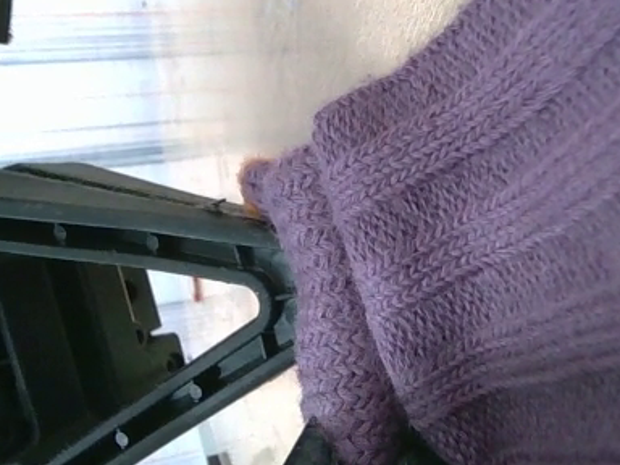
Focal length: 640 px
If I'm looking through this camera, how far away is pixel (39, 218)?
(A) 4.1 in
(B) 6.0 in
(A) 4.1 in

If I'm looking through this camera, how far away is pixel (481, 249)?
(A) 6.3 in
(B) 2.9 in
(B) 2.9 in

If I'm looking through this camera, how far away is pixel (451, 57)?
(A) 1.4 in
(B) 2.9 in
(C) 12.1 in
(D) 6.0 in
(B) 2.9 in

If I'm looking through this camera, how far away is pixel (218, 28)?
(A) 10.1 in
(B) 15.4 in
(A) 10.1 in

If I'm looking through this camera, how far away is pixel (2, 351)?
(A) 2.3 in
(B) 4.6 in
(B) 4.6 in

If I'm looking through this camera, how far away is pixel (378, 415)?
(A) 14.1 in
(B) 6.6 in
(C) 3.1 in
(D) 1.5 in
(C) 3.1 in

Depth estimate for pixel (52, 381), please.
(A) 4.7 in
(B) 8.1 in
(A) 4.7 in

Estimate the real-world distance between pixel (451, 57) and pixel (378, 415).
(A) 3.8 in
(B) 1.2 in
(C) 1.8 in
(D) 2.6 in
(C) 1.8 in

